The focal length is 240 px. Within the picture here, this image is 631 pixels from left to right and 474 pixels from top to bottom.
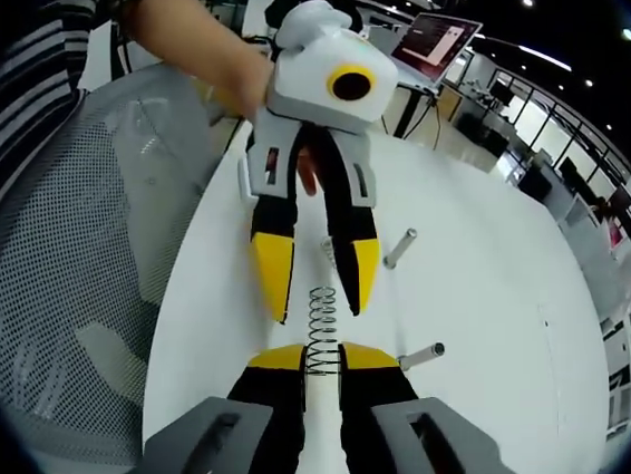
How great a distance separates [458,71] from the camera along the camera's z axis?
3592 mm

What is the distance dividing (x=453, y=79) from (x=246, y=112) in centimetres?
589.4

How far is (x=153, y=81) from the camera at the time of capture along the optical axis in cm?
18.8

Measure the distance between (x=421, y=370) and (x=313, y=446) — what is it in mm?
125

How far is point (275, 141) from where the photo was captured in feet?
0.449

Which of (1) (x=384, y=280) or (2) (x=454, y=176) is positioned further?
(2) (x=454, y=176)

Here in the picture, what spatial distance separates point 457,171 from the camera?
1.696ft

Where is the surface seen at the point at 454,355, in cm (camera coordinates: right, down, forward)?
(15.2, 12.8, 20.3)

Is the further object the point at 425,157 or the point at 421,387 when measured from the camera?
the point at 425,157

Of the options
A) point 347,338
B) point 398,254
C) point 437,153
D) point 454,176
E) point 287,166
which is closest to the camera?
point 287,166

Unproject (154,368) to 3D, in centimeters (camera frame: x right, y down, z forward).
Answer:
(-13.4, 10.8, 14.0)

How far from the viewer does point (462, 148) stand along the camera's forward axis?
3.140 metres

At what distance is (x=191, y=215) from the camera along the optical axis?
27.1 cm

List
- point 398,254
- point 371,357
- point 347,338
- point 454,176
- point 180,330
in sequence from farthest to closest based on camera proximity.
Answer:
point 454,176 > point 398,254 > point 347,338 > point 180,330 > point 371,357

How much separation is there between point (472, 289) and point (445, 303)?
66mm

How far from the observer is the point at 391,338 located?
0.677ft

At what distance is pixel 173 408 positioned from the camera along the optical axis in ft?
0.405

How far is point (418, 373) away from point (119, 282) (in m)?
0.301

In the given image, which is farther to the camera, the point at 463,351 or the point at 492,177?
the point at 492,177

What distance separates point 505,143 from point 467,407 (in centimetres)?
533.7

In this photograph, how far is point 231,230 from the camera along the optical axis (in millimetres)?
251

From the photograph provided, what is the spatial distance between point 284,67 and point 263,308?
0.188 m

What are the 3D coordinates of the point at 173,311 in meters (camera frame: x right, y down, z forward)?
(-0.128, 0.067, 0.178)
